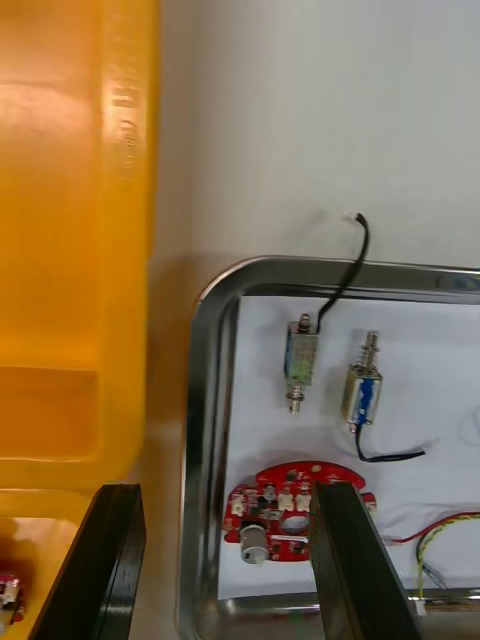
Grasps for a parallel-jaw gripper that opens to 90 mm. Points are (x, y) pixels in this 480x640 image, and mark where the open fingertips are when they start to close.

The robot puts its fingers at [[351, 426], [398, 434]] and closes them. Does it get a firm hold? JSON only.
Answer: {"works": false, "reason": "finger_hits_object"}

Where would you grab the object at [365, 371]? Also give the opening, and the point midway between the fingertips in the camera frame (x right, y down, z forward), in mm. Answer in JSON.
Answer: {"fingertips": [[322, 402], [386, 402]], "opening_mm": 38, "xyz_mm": [71, 52, 223]}

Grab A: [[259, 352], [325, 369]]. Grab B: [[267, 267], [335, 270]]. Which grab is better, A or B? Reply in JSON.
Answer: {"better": "A", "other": "misses"}

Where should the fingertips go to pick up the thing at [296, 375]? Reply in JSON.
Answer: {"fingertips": [[261, 364], [325, 363]]}

